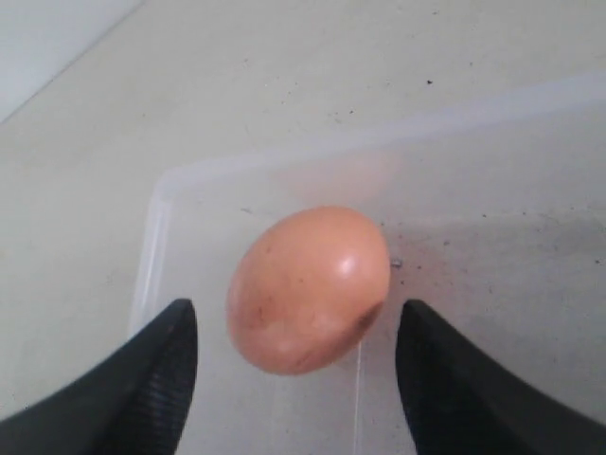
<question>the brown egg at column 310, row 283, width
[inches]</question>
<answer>1.6 in</answer>
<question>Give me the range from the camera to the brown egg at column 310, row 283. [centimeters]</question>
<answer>12.1 cm</answer>
